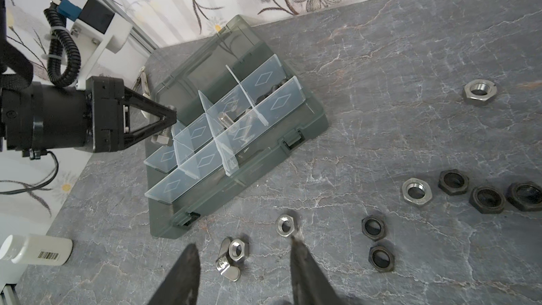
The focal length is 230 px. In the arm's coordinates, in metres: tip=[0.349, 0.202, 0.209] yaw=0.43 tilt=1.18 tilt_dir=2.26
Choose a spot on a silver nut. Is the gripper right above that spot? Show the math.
Silver nut: pixel (416, 189)
Going straight down, the gripper lands at: (344, 285)
Gap right in the picture ≈ 0.091 m
Gap up in the picture ≈ 0.074 m
Picture right, in the arm's axes = (cos(yaw), sin(yaw)) = (cos(0.43), sin(0.43)) = (0.909, 0.417)
Picture up, in the arm's axes = (-sin(yaw), cos(yaw)) = (-0.417, 0.909)
Move = gap right × picture right + gap up × picture up = 0.091 × (0.909, 0.417) + 0.074 × (-0.417, 0.909) = (0.052, 0.105) m
New position = tip + move = (0.349, 0.202) + (0.052, 0.105) = (0.401, 0.307) m
Length of the move = √(0.052² + 0.105²) = 0.117 m
Lined up (within 0.02 m)? 0.117 ≥ 0.02, so no
